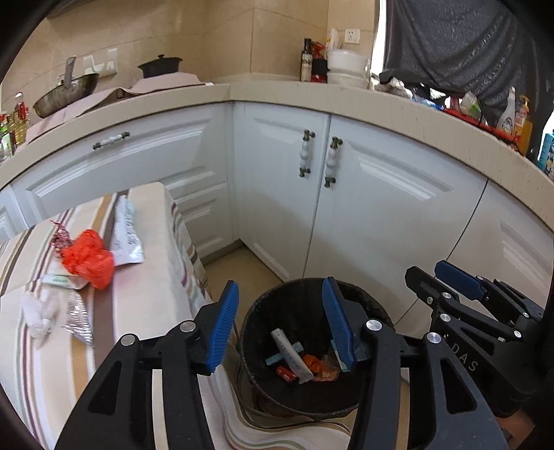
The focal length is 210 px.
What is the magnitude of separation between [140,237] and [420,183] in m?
0.451

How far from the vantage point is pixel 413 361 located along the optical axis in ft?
0.197

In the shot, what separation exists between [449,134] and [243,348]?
0.462 metres

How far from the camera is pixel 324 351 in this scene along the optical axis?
40.6cm

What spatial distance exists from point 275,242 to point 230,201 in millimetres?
265

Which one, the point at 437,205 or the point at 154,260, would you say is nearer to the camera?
the point at 154,260

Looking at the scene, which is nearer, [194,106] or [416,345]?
[416,345]

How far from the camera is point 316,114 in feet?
1.374

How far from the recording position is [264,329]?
1.280 feet

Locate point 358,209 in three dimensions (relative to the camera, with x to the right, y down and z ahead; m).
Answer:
(0.176, -0.051, 0.450)

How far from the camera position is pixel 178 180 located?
0.650 meters

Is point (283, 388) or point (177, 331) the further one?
point (283, 388)

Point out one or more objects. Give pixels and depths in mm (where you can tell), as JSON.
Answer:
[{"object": "long printed wrapper", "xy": [126, 235], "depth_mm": 199}, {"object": "striped tablecloth", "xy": [145, 312], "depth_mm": 152}, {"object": "flat green-and-white packet", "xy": [64, 281]}, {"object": "black trash bin", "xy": [305, 346], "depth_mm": 419}, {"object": "silver foil wrapper", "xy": [78, 318]}, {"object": "crumpled red plastic bag", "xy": [88, 260]}]

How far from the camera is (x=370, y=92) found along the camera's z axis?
0.930ft

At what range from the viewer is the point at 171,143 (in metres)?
0.561

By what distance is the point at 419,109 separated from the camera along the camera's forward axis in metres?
0.235

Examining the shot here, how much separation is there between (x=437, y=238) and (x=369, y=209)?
0.160m

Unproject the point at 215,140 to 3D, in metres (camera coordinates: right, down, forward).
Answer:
(-0.223, -0.320, 0.663)
